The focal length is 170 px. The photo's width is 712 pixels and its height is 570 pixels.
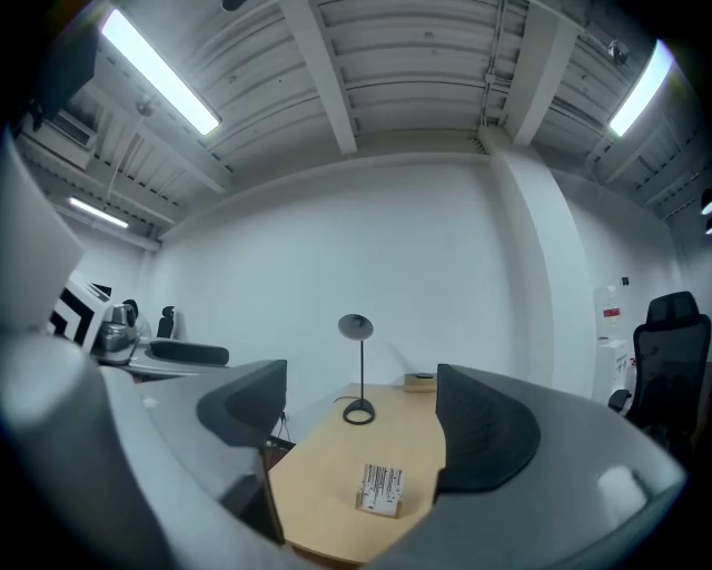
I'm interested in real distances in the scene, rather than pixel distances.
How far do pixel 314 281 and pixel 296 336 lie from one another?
446 mm

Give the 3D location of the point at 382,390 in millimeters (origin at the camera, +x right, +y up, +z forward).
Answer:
(145, -643, 926)

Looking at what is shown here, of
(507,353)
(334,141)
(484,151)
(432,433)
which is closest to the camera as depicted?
(432,433)

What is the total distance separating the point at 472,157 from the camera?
112.6 centimetres

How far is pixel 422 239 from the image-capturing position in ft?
3.790

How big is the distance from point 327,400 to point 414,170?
1.990 metres

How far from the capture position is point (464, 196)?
1.151m

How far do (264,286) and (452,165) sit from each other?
201.3 centimetres

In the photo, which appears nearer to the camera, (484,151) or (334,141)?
(484,151)

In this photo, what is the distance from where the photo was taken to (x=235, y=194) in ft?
5.308

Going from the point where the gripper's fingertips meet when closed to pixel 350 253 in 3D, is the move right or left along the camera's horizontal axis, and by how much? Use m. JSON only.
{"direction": "left", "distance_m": 0.049}

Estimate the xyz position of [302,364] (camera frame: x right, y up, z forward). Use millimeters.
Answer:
(-420, -594, 1153)

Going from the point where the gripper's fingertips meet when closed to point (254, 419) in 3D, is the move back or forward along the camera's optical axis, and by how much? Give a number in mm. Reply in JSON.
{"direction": "back", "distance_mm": 53}

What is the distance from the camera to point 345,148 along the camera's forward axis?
1292 millimetres

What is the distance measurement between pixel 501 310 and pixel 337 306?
1.153m

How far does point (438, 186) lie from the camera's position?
3.973 ft

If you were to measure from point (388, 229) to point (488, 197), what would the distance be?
0.927 meters

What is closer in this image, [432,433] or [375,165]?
[432,433]

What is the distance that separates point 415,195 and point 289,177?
1239mm

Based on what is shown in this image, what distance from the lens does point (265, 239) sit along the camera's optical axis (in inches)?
57.40

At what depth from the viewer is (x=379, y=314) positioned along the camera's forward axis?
1.116 metres

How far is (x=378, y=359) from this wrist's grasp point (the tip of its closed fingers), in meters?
1.058

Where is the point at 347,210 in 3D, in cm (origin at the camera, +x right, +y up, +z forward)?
(-8.9, 61.5, 132.7)

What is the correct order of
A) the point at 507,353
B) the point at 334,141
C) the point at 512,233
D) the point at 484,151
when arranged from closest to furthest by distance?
the point at 507,353
the point at 512,233
the point at 484,151
the point at 334,141

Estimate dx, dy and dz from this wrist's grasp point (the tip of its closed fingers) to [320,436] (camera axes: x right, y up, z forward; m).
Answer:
(-0.130, -0.501, 0.376)

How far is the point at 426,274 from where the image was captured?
1102 millimetres

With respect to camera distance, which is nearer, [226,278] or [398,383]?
[398,383]
